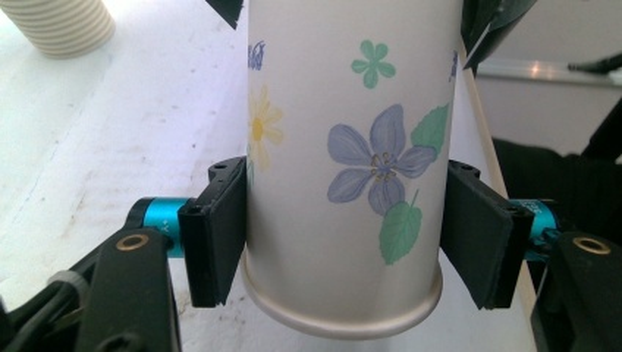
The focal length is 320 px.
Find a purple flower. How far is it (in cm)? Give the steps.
Pixel: (379, 163)
Edge pixels: (328, 194), (406, 135)
Span in the image = sqrt((406 - 328)^2 + (194 - 135)^2) = 98 px
Actual span ≈ 2.2 cm
Distance = focal length * actual span / span in the image = 320 * 2.2 / 98 = 7.2 cm
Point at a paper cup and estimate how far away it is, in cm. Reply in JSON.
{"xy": [352, 60], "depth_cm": 6.8}
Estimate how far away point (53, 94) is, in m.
0.26
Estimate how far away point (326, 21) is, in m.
0.07
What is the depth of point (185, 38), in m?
0.30
